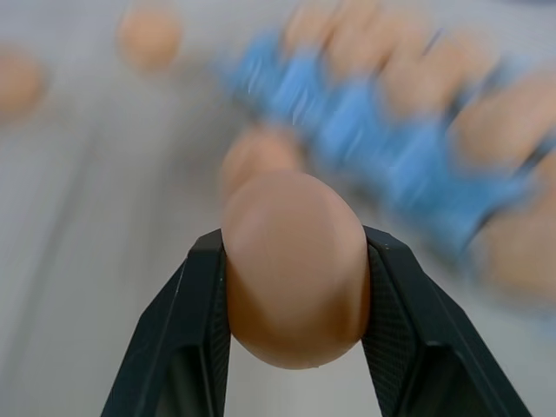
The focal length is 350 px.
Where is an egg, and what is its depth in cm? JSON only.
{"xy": [298, 277], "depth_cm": 7.1}
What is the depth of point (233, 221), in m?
0.079
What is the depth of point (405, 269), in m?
0.069
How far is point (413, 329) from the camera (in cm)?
5.9
